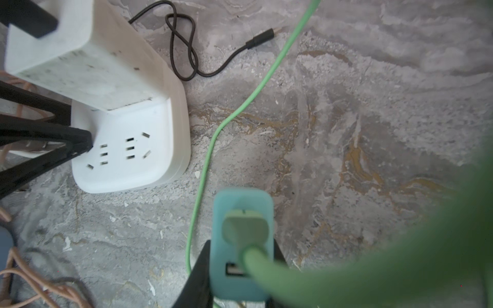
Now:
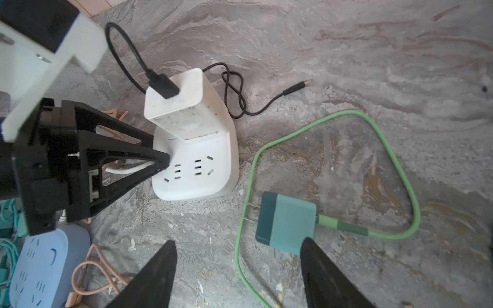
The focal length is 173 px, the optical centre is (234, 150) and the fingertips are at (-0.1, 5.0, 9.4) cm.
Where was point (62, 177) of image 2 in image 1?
out of view
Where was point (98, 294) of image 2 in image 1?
[33, 305]
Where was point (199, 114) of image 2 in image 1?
[102, 66]
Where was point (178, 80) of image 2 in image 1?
[55, 7]
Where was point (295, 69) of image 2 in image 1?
[265, 8]
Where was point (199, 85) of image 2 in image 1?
[88, 13]
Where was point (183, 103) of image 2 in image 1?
[63, 45]
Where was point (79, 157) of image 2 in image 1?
out of view
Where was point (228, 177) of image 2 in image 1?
[170, 160]
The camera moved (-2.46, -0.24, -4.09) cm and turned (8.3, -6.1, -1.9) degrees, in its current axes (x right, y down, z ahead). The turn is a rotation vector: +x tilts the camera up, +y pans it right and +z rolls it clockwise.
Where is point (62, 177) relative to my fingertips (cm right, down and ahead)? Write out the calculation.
Match in image 1: out of view, so can't triangulate
Estimated depth ≈ 11.8 cm
Right of the camera ≈ -11.8 cm
Down from the camera ≈ 1.7 cm
Offset = (right, down, depth) - fingertips = (-11.8, 1.7, 11.8) - (-0.1, 5.0, 9.4) = (-11.7, -3.3, 2.4) cm
If I closed now, would that point be between the fingertips? no
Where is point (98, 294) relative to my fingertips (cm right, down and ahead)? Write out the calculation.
Match in image 1: (33, 305)
Lens distortion: small
With the camera's turn undone = (33, 305) rotated by (-8.3, 6.1, 1.9) degrees = (42, 327)
Parallax in x = 42 - 98 = -56 px
Pixels from centre = 42 - 234 = -192 px
Depth = (focal length × move right - pixels from centre × move ahead) / parallax = (173 × (-2.46) - (-192) × (-4.09)) / (-56) = (-425.58 - 785.28) / (-56) = -1210.86 / (-56) = 21.6 cm
Right of the camera ≈ -16.9 cm
Down from the camera ≈ 17.0 cm
Offset = (right, down, depth) - fingertips = (-16.9, 17.0, 21.6) - (-0.1, 5.0, 9.4) = (-16.8, 12.0, 12.2) cm
If I closed now, would that point be between the fingertips? no
